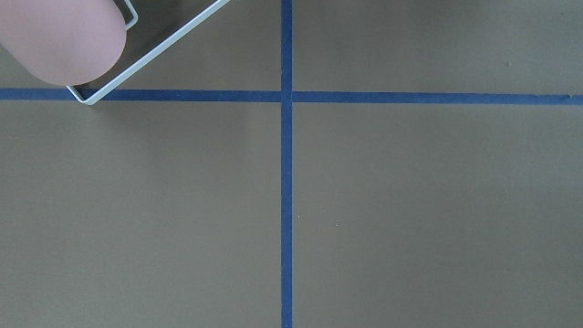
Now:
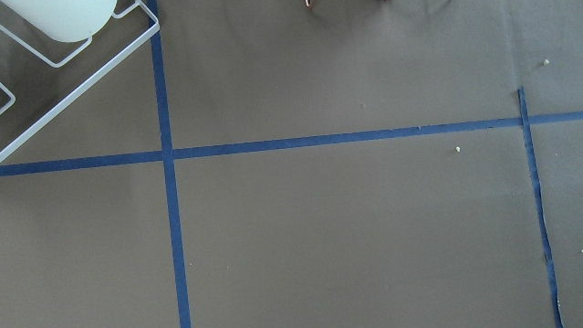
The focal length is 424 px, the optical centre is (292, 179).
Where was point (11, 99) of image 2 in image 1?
[134, 17]
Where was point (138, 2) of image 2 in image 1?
out of view
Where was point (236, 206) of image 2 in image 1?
[353, 161]
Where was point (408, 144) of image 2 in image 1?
[554, 114]
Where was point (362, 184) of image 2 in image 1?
[495, 153]
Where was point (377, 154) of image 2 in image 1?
[516, 122]
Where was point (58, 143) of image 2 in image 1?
[176, 72]
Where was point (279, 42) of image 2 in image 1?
out of view
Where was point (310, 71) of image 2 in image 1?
[454, 17]
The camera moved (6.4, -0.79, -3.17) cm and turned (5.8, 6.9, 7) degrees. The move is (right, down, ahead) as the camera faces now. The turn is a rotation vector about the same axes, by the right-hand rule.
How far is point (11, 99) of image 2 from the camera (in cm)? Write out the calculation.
Match in image 1: (134, 17)
Lens distortion: small
Without the rotation = (134, 17) rotated by (-5.8, -6.9, -7) degrees = (62, 81)
Parallax in x = 62 - 11 = 51 px
Pixels from centre = 62 - 292 = -230 px
Depth = (focal length * move right - pixels from centre * move ahead) / parallax = (424 * 6.4 - (-230) * (-3.17)) / 51 = (2713.6 - 729.1) / 51 = 1984.5 / 51 = 38.9 cm
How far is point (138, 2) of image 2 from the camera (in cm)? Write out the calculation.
Match in image 1: out of view, so can't triangulate
Depth ~ 41.8 cm
